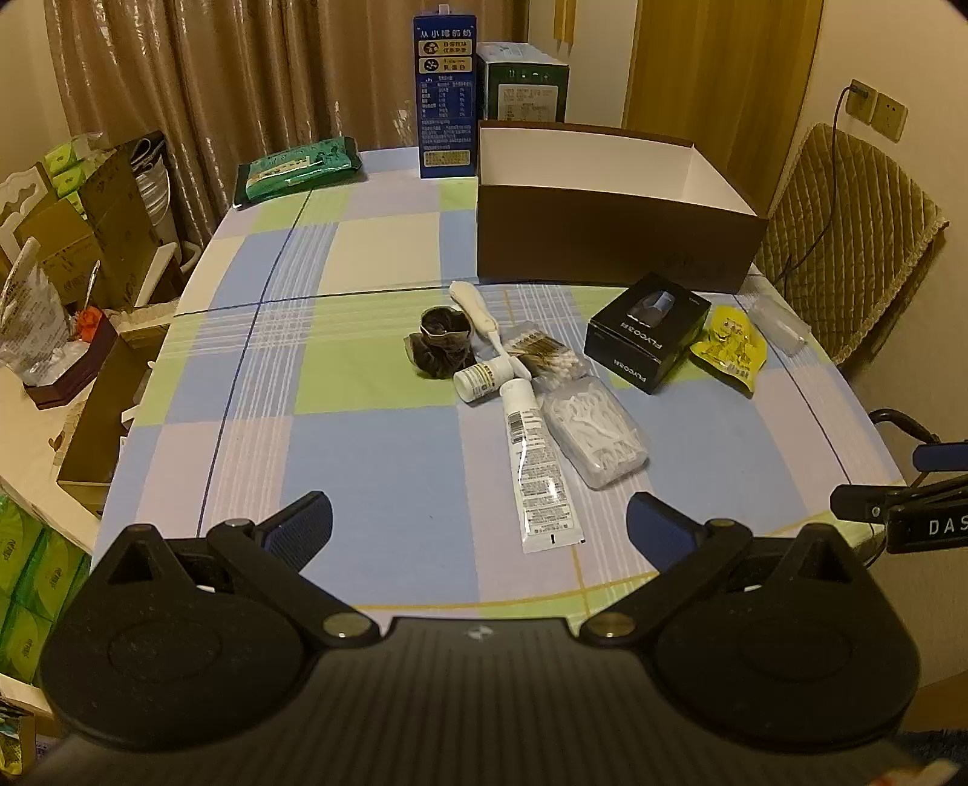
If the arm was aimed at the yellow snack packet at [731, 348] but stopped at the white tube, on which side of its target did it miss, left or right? left
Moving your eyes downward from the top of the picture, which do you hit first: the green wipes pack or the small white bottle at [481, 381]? the green wipes pack
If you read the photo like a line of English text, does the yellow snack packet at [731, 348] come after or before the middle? after
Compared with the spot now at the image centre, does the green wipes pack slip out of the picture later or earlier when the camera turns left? later
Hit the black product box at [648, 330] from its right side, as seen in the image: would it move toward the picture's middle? yes
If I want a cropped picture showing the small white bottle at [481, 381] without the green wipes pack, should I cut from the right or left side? left
